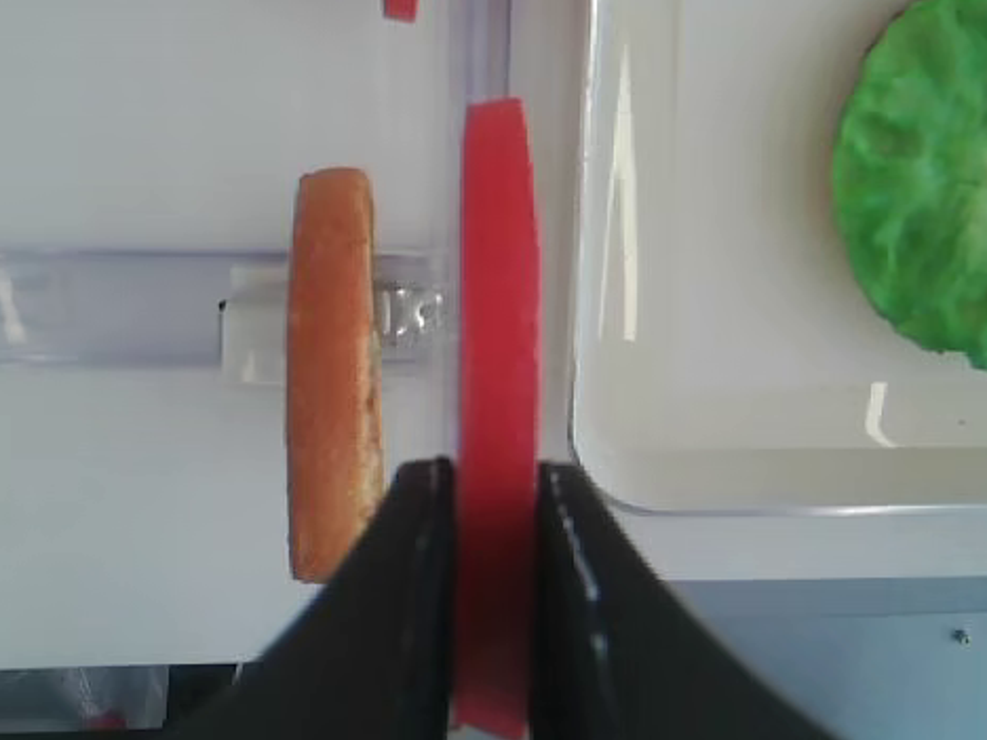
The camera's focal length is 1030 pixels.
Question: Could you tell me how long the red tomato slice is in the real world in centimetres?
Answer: ~6.5 centimetres.

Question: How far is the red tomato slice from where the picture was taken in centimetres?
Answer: ~10.1 centimetres.

